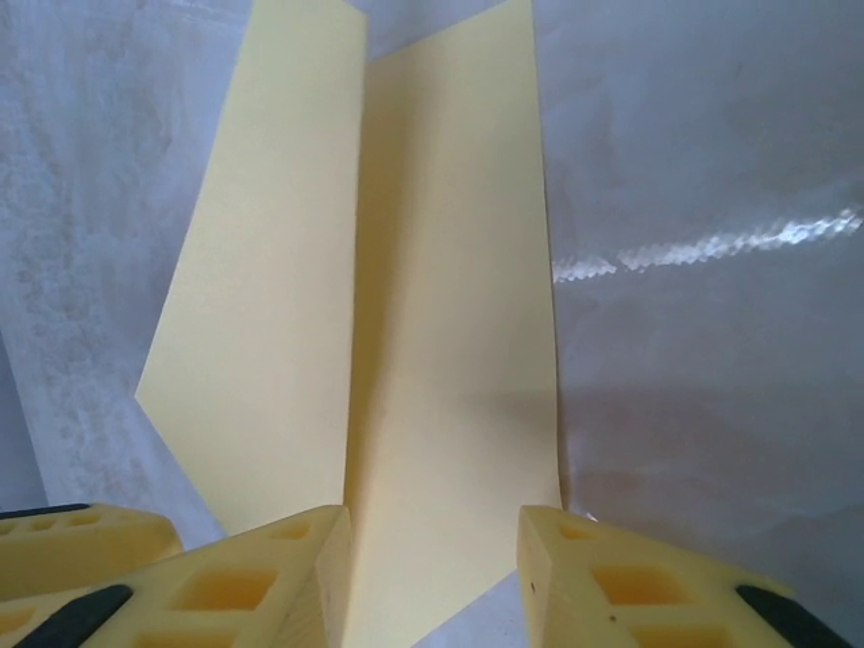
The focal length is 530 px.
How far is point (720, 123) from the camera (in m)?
0.071
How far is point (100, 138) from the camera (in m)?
0.224
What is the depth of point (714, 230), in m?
0.074
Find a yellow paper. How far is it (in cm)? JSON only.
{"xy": [451, 448], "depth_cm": 11.7}
